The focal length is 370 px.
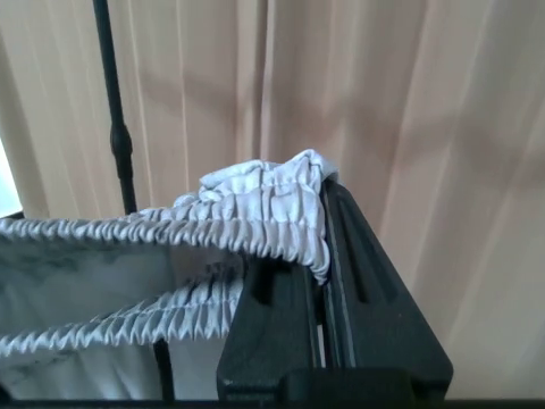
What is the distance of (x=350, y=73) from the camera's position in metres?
0.592

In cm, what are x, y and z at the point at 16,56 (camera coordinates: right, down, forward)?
(-66.0, -38.2, 95.7)

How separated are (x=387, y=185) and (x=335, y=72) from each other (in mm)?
223

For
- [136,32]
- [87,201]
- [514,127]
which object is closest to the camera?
[514,127]

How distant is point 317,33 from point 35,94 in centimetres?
81.5

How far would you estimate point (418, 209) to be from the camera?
0.664 m

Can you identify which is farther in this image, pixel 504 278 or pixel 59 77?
pixel 59 77

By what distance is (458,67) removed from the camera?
0.538 meters

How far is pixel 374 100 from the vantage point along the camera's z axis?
1.938ft

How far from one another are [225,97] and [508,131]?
1.647 ft

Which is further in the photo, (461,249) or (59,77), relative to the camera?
(59,77)

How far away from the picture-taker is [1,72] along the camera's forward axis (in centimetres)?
100.8

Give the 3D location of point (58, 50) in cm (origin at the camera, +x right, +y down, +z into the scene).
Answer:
(-49.7, -35.8, 86.2)

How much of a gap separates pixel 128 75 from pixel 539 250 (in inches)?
33.84

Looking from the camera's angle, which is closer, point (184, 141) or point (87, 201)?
point (184, 141)

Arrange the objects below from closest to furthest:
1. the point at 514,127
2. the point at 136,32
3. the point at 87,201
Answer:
the point at 514,127 < the point at 136,32 < the point at 87,201

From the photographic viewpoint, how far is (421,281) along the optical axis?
0.713 metres

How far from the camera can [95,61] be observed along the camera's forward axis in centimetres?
84.4

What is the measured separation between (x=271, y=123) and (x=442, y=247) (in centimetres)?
38.7

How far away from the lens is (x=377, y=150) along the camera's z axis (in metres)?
0.635

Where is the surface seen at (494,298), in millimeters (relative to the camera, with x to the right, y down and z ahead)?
(410, 173, 663)

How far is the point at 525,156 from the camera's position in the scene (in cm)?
53.3

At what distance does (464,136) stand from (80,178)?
3.340ft
